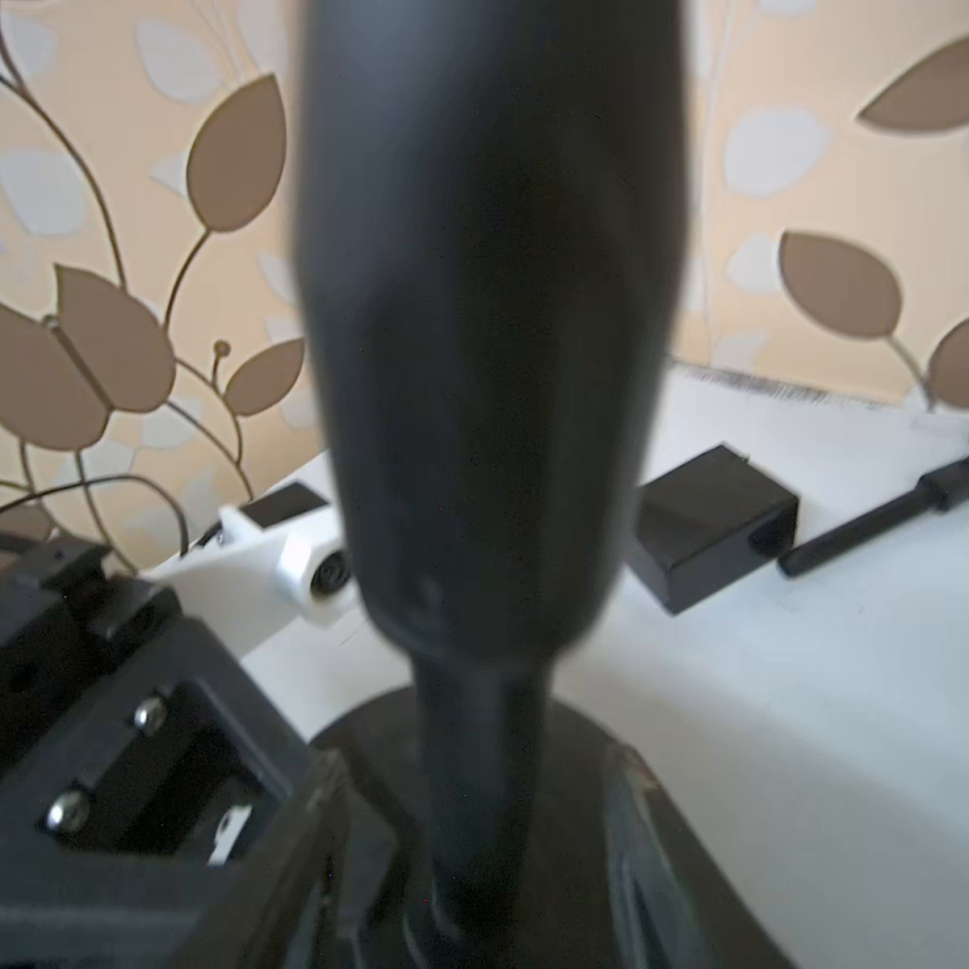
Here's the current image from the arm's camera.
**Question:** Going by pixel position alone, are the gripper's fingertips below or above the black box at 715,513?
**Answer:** In the photo, the gripper's fingertips are below the black box at 715,513.

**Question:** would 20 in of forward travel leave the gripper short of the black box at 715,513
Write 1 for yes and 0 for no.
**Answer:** 0

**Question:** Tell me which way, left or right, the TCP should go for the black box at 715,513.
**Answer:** Confirmed: right.

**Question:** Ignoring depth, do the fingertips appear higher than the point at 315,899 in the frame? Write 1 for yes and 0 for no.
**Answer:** 1.

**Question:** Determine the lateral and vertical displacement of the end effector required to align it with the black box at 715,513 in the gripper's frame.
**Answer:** Move the gripper 6.3 in right and 3.7 in down.

